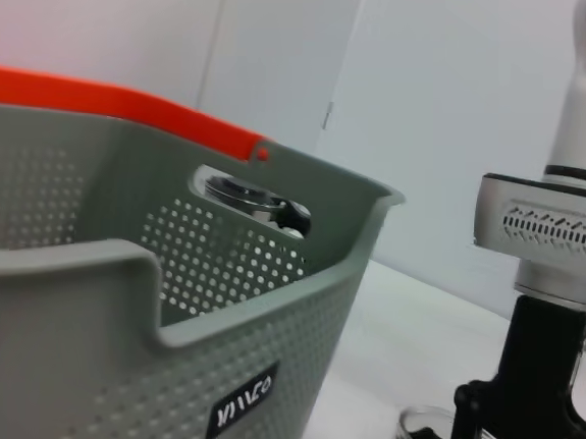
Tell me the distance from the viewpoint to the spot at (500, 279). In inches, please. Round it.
36
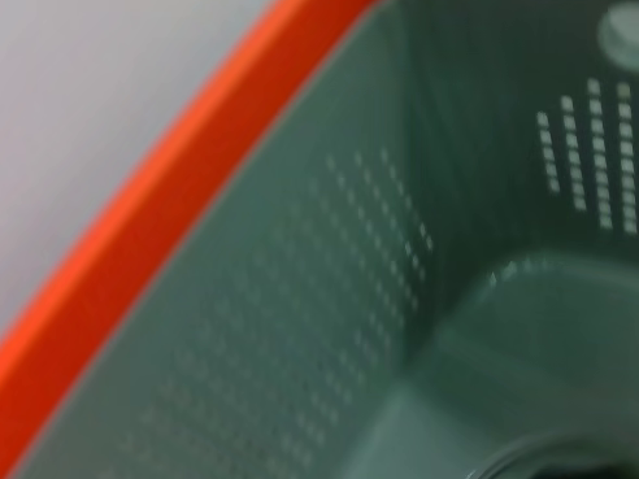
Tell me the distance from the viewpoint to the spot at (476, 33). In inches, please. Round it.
11
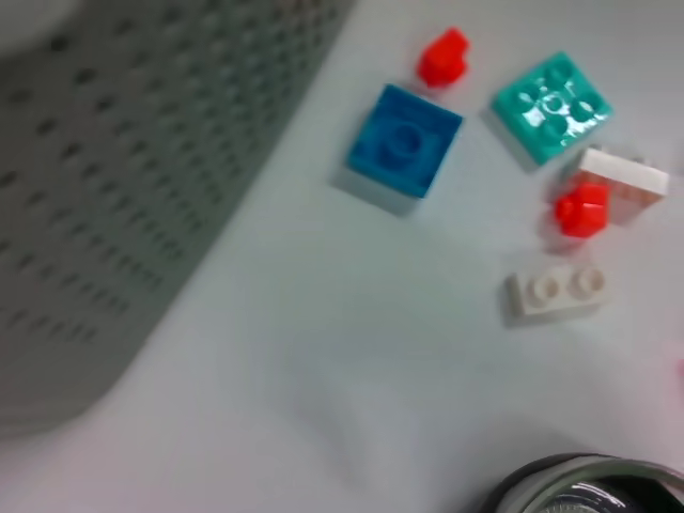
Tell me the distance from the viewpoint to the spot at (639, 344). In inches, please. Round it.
9
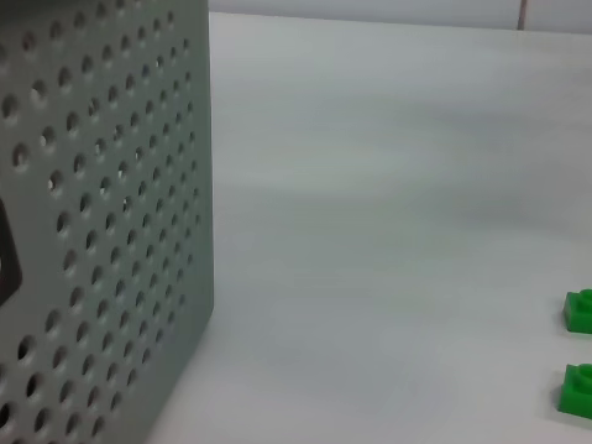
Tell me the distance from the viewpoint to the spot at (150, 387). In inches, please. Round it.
9
